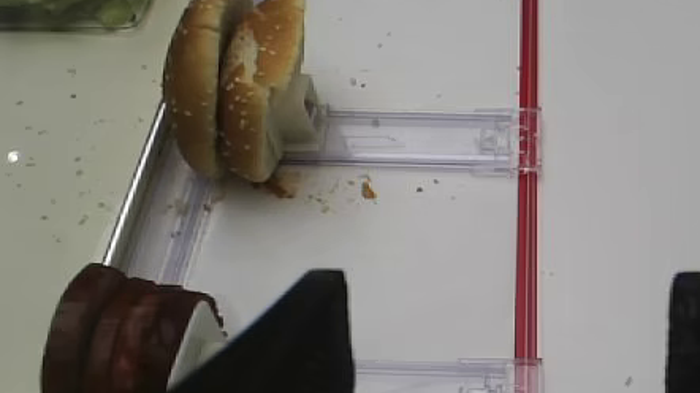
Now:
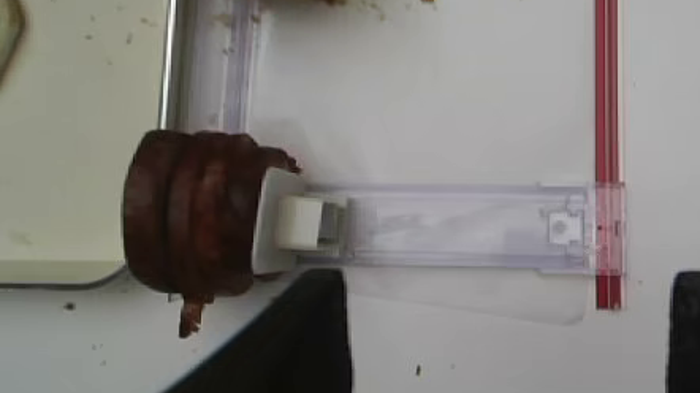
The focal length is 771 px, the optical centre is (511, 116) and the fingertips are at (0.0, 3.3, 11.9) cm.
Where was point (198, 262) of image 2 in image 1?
out of view
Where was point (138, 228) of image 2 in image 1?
[58, 349]
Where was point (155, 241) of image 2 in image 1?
[73, 370]
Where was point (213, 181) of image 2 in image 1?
[144, 311]
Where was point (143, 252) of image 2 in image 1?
[57, 374]
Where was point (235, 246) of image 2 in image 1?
[151, 377]
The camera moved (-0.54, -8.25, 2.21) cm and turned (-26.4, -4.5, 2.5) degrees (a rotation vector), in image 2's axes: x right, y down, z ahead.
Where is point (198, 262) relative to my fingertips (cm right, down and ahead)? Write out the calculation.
Match in image 1: out of view, so can't triangulate
Depth by eye ~ 27.4 cm
Right of the camera ~ -11.0 cm
Down from the camera ~ 5.1 cm
Offset = (right, down, depth) - fingertips = (-11.0, 5.1, 27.4) - (0.0, 3.3, 11.9) = (-11.0, 1.8, 15.5) cm
Would closing now pinch that exact spot? no
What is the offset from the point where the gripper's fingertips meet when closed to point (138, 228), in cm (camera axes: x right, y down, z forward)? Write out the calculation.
Match in image 1: (58, 349)
Lens distortion: small
Without the rotation = (58, 349) rotated by (26.4, 4.5, -2.5) degrees = (152, 1)
Shift in y = 1 - 228 = -227 px
Pixels from centre = 1 - 116 = -115 px
Depth = (focal length * move down - pixels from centre * move ahead) / shift = (771 * (-8.25) - (-115) * 2.21) / (-227) = (-6360.75 - (-254.15)) / (-227) = -6106.6 / (-227) = 26.9 cm
Right of the camera = (x - centre x) * depth / focal length = (138 - 511) * 26.9 / 771 = -13.0 cm
Down from the camera = (y - centre y) * depth / focal length = (228 - 116) * 26.9 / 771 = 3.9 cm
Offset = (right, down, depth) - fingertips = (-13.0, 3.9, 26.9) - (0.0, 3.3, 11.9) = (-13.0, 0.6, 15.0) cm
Would closing now pinch that exact spot? no
